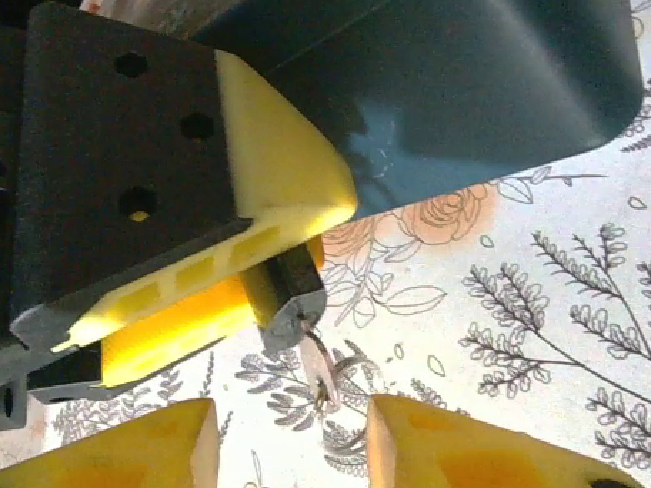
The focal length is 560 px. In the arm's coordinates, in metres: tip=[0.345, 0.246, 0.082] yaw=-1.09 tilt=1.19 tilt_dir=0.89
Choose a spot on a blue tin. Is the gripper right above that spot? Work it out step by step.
Blue tin: at (483, 29)
Spot straight below the gripper: (493, 464)
Offset right in the picture ≈ 0.048 m
Offset up in the picture ≈ 0.058 m
Picture right, in the arm's axes = (cos(yaw), sin(yaw)) = (cos(-1.09), sin(-1.09)) = (0.462, -0.887)
Picture up, in the arm's axes = (-sin(yaw), cos(yaw)) = (0.887, 0.462)
Move = offset right * picture right + offset up * picture up = 0.048 * (0.462, -0.887) + 0.058 * (0.887, 0.462) = (0.074, -0.016) m
New position = tip + move = (0.345, 0.246) + (0.074, -0.016) = (0.419, 0.230) m
Length of the move = sqrt(0.074^2 + (-0.016)^2) = 0.076 m
Lined up (within 0.02 m)? 0.076 >= 0.02, so no
